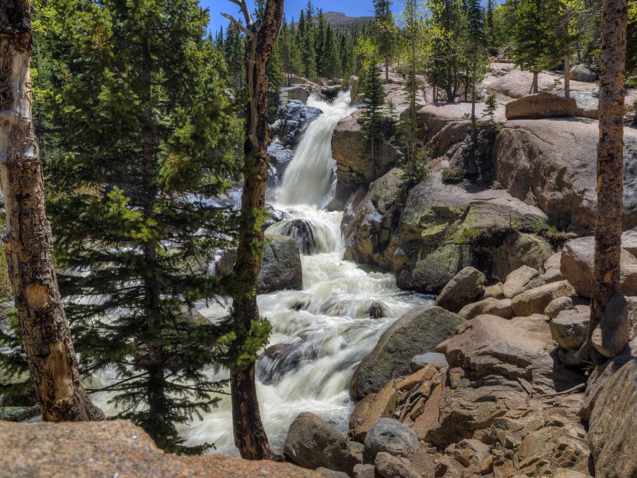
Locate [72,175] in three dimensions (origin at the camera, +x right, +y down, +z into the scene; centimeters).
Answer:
(-381, -98, 681)

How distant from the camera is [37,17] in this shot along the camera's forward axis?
433 inches

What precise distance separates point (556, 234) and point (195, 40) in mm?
12962

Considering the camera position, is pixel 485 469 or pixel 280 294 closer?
pixel 485 469

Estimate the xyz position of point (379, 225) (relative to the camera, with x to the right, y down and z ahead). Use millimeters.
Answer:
(2934, -674, 21361)

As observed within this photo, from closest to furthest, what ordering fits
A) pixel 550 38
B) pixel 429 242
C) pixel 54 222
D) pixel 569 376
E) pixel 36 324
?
pixel 36 324 < pixel 54 222 < pixel 569 376 < pixel 429 242 < pixel 550 38

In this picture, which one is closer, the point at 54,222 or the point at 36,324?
the point at 36,324

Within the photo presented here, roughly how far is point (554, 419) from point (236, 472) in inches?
203

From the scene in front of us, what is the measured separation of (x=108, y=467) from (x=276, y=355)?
396 inches

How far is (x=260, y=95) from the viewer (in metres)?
7.69

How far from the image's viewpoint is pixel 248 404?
783 cm

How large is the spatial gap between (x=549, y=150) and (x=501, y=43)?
134 ft

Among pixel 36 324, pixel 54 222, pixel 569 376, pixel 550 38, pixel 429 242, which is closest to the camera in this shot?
pixel 36 324

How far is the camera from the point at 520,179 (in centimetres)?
1798

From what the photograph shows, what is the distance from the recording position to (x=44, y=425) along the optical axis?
9.21 ft

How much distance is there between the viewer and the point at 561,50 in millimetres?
27022

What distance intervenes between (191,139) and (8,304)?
8695 millimetres

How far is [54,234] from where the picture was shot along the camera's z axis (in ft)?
20.0

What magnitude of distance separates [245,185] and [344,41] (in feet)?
261

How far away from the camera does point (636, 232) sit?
10731mm

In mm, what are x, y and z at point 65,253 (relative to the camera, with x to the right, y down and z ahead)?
(-3634, 211, 6327)

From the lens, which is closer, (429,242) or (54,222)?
(54,222)

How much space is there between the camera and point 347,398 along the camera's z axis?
10.2 m
